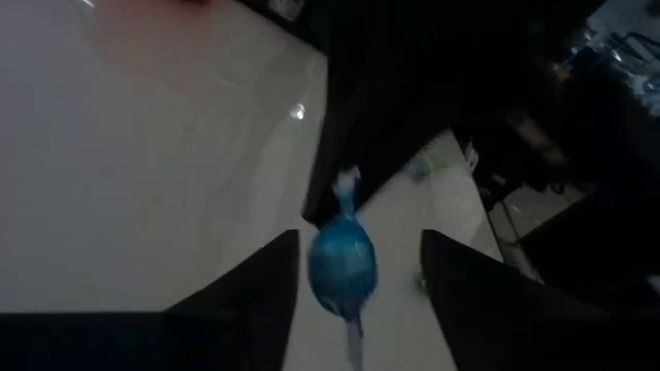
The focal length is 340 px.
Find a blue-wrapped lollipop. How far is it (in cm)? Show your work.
Position in the image: (342, 272)
Edge pixels: (308, 275), (376, 267)
Size in the image = √((376 - 308)² + (275 - 267)²) = 68 px
Actual size ≈ 1.8 cm
Depth = focal length · actual size / size in the image = 340 · 1.8 / 68 = 9.0 cm
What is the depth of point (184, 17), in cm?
42.7
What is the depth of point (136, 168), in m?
0.248
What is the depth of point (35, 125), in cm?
22.8
